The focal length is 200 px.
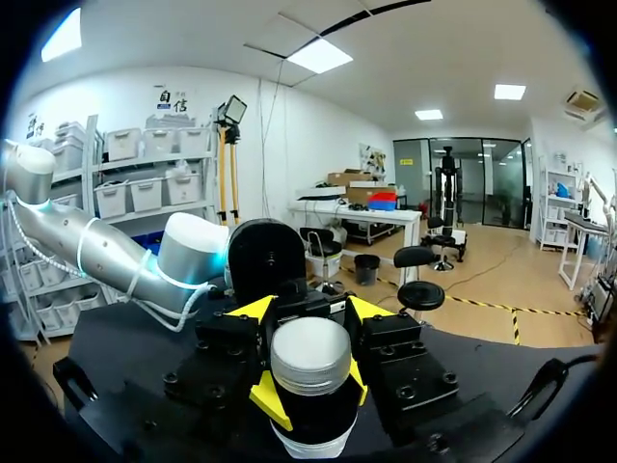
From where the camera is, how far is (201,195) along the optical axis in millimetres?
1784

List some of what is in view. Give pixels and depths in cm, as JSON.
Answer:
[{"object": "cap", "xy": [309, 355], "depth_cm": 8.0}]

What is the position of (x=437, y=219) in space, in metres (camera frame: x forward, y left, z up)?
(2.353, -1.643, 0.150)

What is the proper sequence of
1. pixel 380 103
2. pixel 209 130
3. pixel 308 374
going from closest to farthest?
pixel 308 374 → pixel 209 130 → pixel 380 103

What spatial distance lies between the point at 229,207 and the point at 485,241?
4.185m

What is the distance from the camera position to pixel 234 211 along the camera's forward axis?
182.8 cm

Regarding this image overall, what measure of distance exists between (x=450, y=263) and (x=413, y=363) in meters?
2.752

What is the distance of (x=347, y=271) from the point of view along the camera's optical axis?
229.0 centimetres

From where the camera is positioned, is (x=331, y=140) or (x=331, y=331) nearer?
(x=331, y=331)

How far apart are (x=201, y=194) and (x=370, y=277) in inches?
73.83

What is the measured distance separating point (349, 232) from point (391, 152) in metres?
3.123

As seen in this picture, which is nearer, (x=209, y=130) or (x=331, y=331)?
(x=331, y=331)

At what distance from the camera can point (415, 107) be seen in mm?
3133

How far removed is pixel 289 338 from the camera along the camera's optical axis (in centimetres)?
8.9

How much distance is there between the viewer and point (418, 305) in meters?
1.004

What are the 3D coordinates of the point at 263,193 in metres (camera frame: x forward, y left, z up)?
(2.430, 0.621, 0.460)

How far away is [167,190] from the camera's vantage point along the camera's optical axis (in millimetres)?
1251

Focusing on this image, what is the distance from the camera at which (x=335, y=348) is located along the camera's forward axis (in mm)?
85
